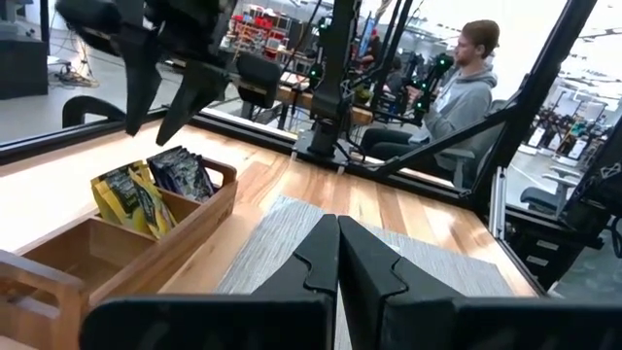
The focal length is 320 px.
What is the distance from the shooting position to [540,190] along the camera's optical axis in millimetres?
3249

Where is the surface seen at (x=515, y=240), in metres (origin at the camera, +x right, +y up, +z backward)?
(0.453, -0.141, -0.699)

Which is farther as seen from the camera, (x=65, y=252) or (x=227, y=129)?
(x=227, y=129)

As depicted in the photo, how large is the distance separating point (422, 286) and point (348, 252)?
0.98 inches

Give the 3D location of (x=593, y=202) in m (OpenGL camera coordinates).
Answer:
(0.602, -0.054, -0.668)

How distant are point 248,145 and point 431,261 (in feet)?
1.47

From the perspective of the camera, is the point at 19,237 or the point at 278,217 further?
the point at 278,217

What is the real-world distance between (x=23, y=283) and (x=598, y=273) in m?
2.85

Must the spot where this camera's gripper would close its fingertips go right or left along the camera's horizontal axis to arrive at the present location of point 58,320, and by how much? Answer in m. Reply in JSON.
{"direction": "left", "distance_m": 0.172}

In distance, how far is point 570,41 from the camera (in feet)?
1.84

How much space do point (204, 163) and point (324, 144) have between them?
34.6cm

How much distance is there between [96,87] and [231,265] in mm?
4188

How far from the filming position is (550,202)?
297.5 centimetres

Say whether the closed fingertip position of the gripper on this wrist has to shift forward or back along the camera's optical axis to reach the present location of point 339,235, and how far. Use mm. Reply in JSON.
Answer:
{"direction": "back", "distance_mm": 22}

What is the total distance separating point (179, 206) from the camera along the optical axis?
13.48 inches

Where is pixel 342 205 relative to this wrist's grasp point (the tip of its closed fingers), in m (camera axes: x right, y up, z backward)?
(0.041, -0.030, -0.443)

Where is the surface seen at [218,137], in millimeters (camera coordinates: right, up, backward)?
(-212, 89, -700)

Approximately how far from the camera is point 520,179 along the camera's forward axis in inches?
144.96

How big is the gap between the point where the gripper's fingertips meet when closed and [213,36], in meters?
0.24

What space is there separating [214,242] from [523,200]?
11.568 ft

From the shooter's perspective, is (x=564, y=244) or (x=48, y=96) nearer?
(x=564, y=244)

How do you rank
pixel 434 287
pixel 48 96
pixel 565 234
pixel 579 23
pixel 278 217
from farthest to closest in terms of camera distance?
pixel 48 96 > pixel 565 234 > pixel 579 23 > pixel 278 217 > pixel 434 287

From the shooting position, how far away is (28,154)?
16.47 inches

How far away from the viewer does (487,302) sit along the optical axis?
3.5cm

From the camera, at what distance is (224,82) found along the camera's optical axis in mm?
290

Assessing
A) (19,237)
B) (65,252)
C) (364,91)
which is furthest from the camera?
(364,91)

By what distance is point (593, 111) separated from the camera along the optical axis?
3.84m
